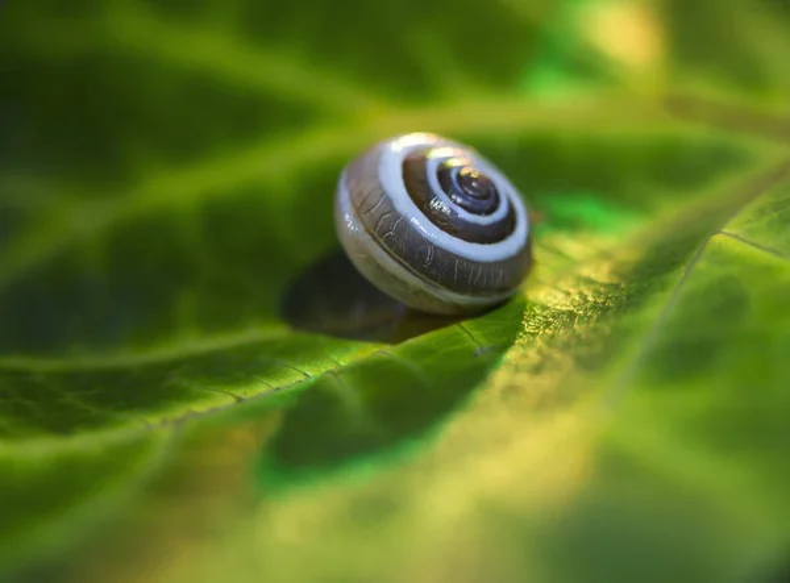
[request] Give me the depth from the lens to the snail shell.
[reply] 10 centimeters
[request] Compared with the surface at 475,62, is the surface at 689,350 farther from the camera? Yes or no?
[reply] no
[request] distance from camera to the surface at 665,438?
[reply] 7 centimeters
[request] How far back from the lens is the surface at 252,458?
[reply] 8 centimeters
